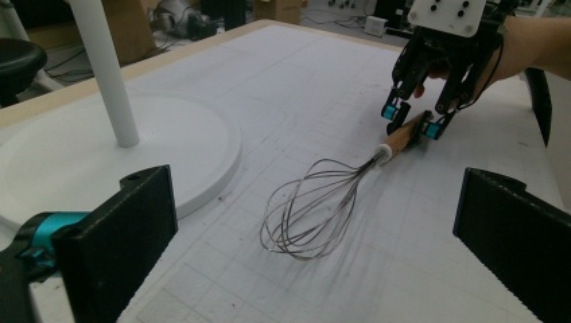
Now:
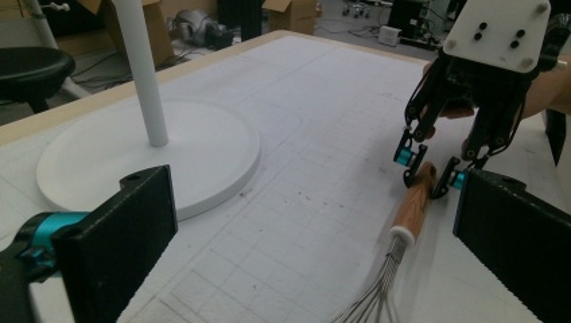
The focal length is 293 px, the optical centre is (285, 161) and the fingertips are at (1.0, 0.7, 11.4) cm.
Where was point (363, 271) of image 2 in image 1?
[352, 281]
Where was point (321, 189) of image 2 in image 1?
[306, 189]
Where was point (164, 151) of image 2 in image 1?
[135, 152]
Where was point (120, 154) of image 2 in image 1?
[83, 156]
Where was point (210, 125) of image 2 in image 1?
[187, 122]
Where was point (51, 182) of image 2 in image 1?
[0, 190]
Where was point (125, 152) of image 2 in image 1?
[89, 155]
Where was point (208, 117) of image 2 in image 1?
[184, 113]
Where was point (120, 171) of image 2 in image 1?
[82, 177]
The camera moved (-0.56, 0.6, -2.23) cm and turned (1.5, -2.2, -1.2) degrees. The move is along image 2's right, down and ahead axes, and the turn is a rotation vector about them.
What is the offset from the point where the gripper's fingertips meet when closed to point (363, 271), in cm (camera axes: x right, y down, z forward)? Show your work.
Match in image 1: (352, 281)
Lens distortion: small
Corrected for the turn = (352, 281) rotated by (-1.5, 2.2, 1.2) degrees = (362, 293)
Disparity in y = 293 - 271 = 22 px
Pixels from centre = 293 - 161 = 132 px
Depth = (focal length * move down - pixels from centre * move ahead) / disparity = (293 * 0.6 - 132 * (-2.23)) / 22 = (175.8 - (-294.36)) / 22 = 470.16 / 22 = 21.4 cm
Right of the camera = (x - centre x) * depth / focal length = (363 - 285) * 21.4 / 293 = 5.7 cm
Down from the camera = (y - centre y) * depth / focal length = (271 - 161) * 21.4 / 293 = 8.0 cm
Offset = (right, down, depth) - fingertips = (5.7, 8.0, 21.4) - (1.0, 0.7, 11.4) = (4.7, 7.3, 10.0) cm
Is that point where the fingertips would close? no
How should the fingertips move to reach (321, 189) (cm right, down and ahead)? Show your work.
Match in image 1: (306, 189)
Lens distortion: small
Corrected for the turn = (306, 189) rotated by (-1.5, 2.2, 1.2) degrees = (317, 197)
Disparity in y = 197 - 189 = 8 px, too small to triangulate
Depth by eye: about 27.7 cm
Right of the camera = (x - centre x) * depth / focal length = (321 - 285) * 27.7 / 293 = 3.4 cm
Down from the camera = (y - centre y) * depth / focal length = (189 - 161) * 27.7 / 293 = 2.6 cm
Offset = (right, down, depth) - fingertips = (3.4, 2.6, 27.7) - (1.0, 0.7, 11.4) = (2.4, 1.9, 16.3) cm
Is that point where the fingertips would close? no
